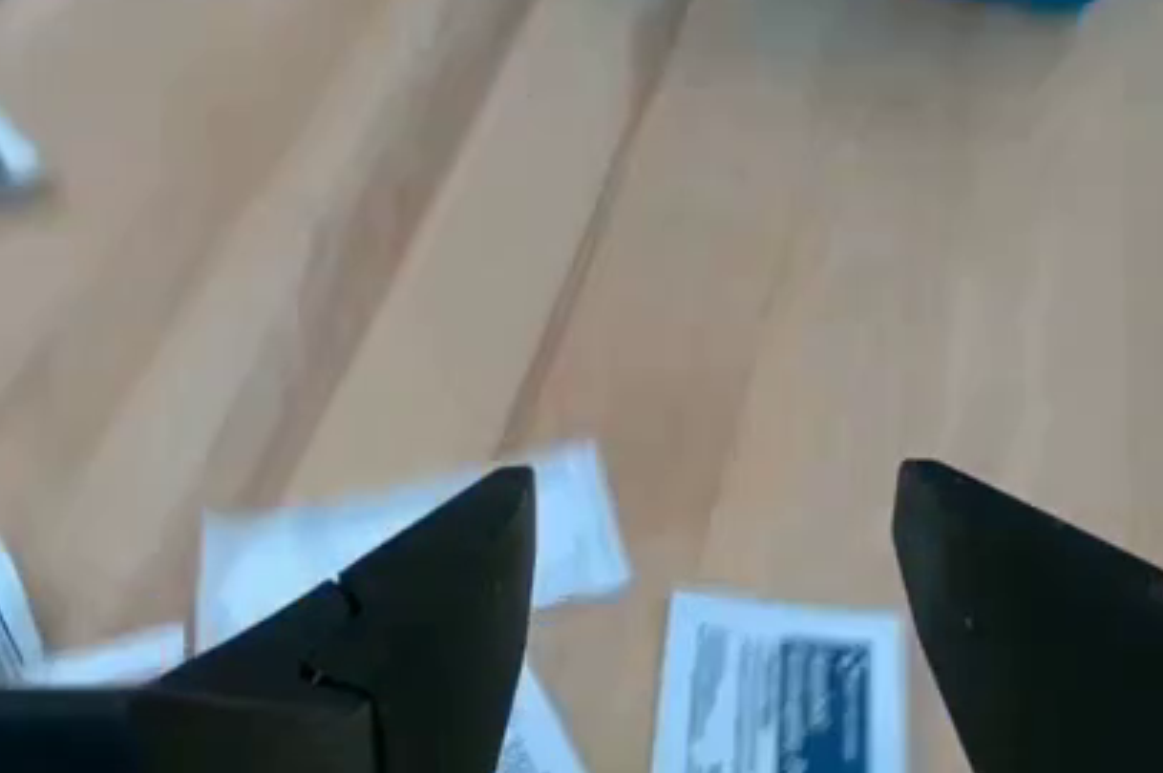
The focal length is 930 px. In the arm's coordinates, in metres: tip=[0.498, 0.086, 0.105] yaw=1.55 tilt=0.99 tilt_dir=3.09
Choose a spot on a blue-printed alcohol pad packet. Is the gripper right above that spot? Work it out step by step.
Blue-printed alcohol pad packet: pixel (780, 691)
Where the gripper would land: (655, 712)
Gap right in the picture ≈ 0.026 m
Gap up in the picture ≈ 0.005 m
Picture right, in the arm's axes = (cos(yaw), sin(yaw)) = (cos(1.55), sin(1.55)) = (0.021, 1.000)
Picture up, in the arm's axes = (-sin(yaw), cos(yaw)) = (-1.000, 0.021)
Move = gap right × picture right + gap up × picture up = 0.026 × (0.021, 1.000) + 0.005 × (-1.000, 0.021) = (-0.004, 0.026) m
Goal = tip + move = (0.498, 0.086) + (-0.004, 0.026) = (0.494, 0.112) m
Distance to move = √((-0.004)² + 0.026²) = 0.026 m
Lined up (within 0.02 m)? 0.026 ≥ 0.02, so no
